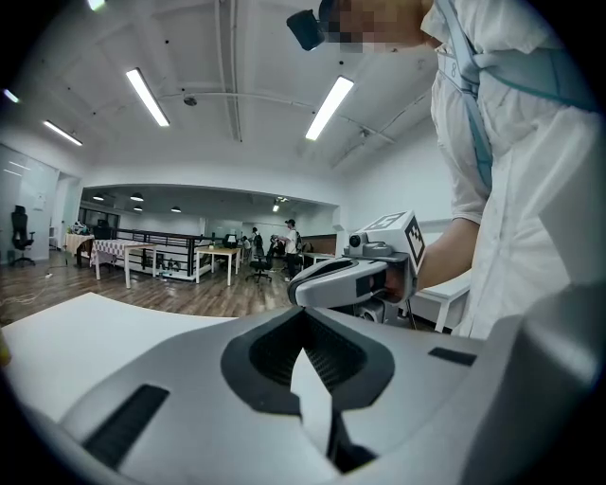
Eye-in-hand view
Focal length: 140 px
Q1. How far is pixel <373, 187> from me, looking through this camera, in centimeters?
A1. 254.5 centimeters.

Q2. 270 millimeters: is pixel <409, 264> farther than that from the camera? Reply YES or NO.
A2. NO.

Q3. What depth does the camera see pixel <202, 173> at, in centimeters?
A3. 253.0 centimeters.

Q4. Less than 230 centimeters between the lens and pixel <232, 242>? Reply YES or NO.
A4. NO.

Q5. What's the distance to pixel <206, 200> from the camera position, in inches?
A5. 181.0 inches.

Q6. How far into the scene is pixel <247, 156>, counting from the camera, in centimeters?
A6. 279.9 centimeters.

